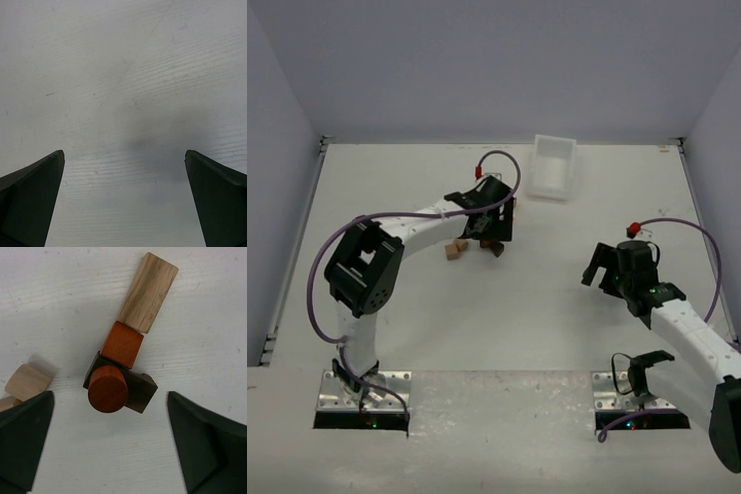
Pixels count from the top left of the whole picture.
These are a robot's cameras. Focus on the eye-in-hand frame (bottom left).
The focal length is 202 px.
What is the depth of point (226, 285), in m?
0.187
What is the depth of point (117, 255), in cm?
17.2
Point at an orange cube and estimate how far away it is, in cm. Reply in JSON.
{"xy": [122, 344], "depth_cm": 17.6}
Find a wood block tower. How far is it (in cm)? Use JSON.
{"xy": [107, 389], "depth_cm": 14.8}
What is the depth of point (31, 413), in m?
0.116
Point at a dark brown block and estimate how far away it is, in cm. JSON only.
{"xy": [141, 392], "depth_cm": 17.9}
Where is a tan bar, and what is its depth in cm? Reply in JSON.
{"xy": [147, 291], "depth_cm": 16.9}
